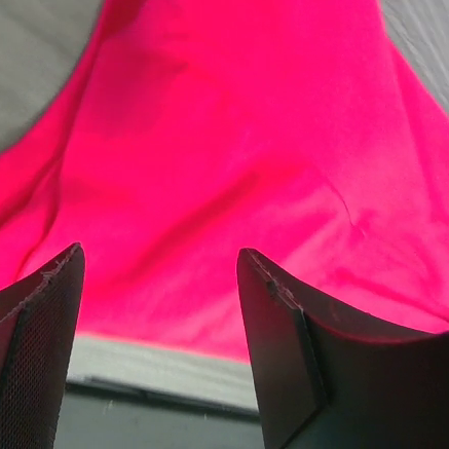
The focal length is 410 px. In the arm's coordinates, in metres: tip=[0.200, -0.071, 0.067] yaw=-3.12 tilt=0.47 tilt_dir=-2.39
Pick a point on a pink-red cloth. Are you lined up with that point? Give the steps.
Pink-red cloth: at (240, 107)
Spot straight below the gripper: (123, 186)
Offset right in the picture ~ 0.059 m
Offset up in the picture ~ 0.032 m
Picture right, in the arm's axes = (cos(yaw), sin(yaw)) = (cos(-3.12), sin(-3.12)) = (-1.000, -0.022)
Picture up, in the arm's axes = (-sin(yaw), cos(yaw)) = (0.022, -1.000)
Move = offset right * picture right + offset up * picture up = 0.059 * (-1.000, -0.022) + 0.032 * (0.022, -1.000) = (-0.058, -0.033) m
Goal = tip + move = (0.200, -0.071) + (-0.058, -0.033) = (0.142, -0.104) m
Length of the move = sqrt((-0.058)**2 + (-0.033)**2) = 0.067 m
Lined up (within 0.02 m)? 0.067 >= 0.02, so no
